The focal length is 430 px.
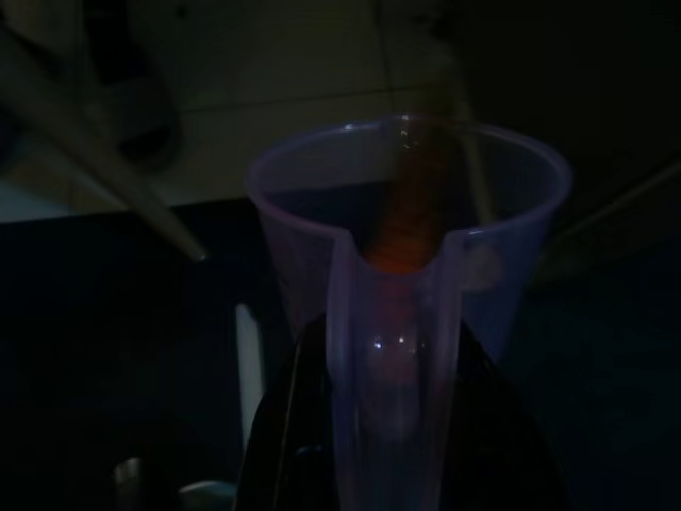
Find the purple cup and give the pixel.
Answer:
[410, 245]

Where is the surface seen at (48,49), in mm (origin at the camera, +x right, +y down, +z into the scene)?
(-557, -383, 802)

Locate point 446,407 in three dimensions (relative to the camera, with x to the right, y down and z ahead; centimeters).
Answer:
(1.7, 2.6, 7.0)

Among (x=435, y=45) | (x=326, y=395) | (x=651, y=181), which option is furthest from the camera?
(x=435, y=45)

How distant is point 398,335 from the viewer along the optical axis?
8.3cm

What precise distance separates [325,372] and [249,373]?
620mm

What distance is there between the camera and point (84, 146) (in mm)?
427

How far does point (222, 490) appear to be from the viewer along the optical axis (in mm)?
605

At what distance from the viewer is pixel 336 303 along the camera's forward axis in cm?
8.1

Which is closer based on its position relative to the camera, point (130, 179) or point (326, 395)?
point (326, 395)

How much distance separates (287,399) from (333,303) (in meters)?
0.020

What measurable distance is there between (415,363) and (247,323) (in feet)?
2.030

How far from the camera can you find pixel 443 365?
7.2cm

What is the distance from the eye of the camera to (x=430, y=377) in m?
0.075

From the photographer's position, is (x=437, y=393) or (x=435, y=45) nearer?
(x=437, y=393)

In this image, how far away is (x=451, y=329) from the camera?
0.252 ft

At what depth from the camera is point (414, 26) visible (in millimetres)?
851
